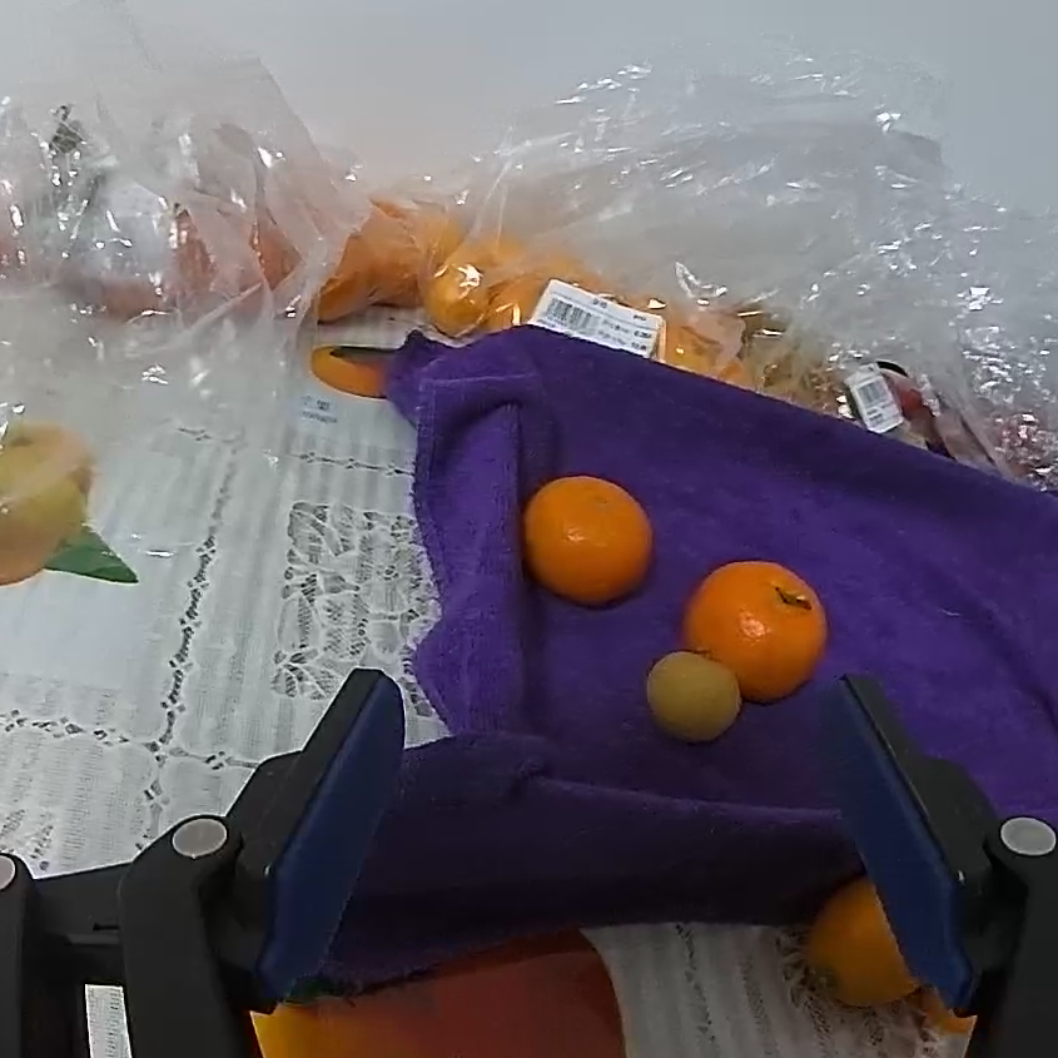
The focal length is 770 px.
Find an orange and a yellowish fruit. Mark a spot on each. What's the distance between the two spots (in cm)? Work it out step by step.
Orange: pixel (754, 619), depth ~ 21.0 cm
Yellowish fruit: pixel (691, 691), depth ~ 19.7 cm
Difference across the image ~ 2.5 cm
Depth difference = 21.0 - 19.7 = 1.3 cm
Total distance = sqrt(difference across the image**2 + depth difference**2) = sqrt(2.5**2 + 1.3**2) = 2.8 cm
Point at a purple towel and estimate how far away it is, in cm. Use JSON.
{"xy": [970, 590], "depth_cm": 31.9}
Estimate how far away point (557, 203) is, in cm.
36.4
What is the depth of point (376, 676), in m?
0.104
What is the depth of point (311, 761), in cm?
8.5
